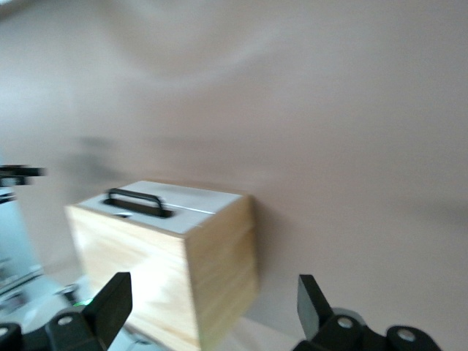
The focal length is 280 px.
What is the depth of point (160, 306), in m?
0.528
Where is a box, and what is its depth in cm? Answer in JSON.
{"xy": [191, 262], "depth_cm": 45.2}
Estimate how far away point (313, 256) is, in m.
0.558
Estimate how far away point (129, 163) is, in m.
0.805
